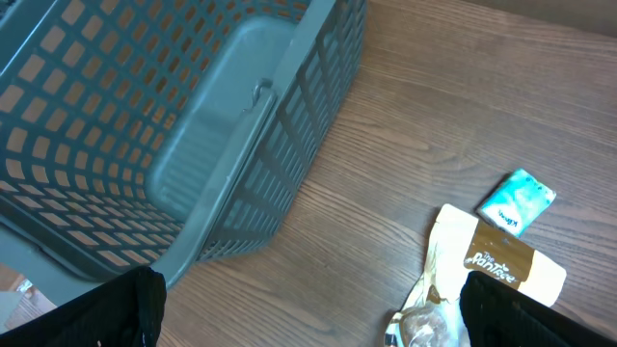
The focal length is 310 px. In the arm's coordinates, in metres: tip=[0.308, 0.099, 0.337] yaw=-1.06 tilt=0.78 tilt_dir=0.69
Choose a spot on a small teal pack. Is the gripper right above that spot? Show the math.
Small teal pack: pixel (522, 198)
Where the gripper would land: (351, 276)
Offset right in the picture ≈ 0.210 m
Offset up in the picture ≈ 0.093 m
Picture right, in the arm's axes = (cos(yaw), sin(yaw)) = (cos(-1.06), sin(-1.06)) = (0.489, -0.872)
Picture up, in the arm's axes = (-sin(yaw), cos(yaw)) = (0.872, 0.489)
Move = offset right × picture right + offset up × picture up = 0.210 × (0.489, -0.872) + 0.093 × (0.872, 0.489) = (0.184, -0.138) m
Target = tip + move = (0.308, 0.099) + (0.184, -0.138) = (0.492, -0.039) m
Distance to move = √(0.184² + (-0.138)²) = 0.230 m
Lined up (within 0.02 m)? 0.230 ≥ 0.02, so no
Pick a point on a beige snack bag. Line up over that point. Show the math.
Beige snack bag: pixel (469, 247)
Where the gripper would land: (351, 276)
Offset right in the picture ≈ 0.138 m
Offset up in the picture ≈ 0.034 m
Picture right, in the arm's axes = (cos(yaw), sin(yaw)) = (cos(-1.06), sin(-1.06)) = (0.489, -0.872)
Picture up, in the arm's axes = (-sin(yaw), cos(yaw)) = (0.872, 0.489)
Move = offset right × picture right + offset up × picture up = 0.138 × (0.489, -0.872) + 0.034 × (0.872, 0.489) = (0.097, -0.104) m
Target = tip + move = (0.308, 0.099) + (0.097, -0.104) = (0.405, -0.005) m
Distance to move = √(0.097² + (-0.104)²) = 0.142 m
Lined up already (within 0.02 m)? 0.142 ≥ 0.02, so no
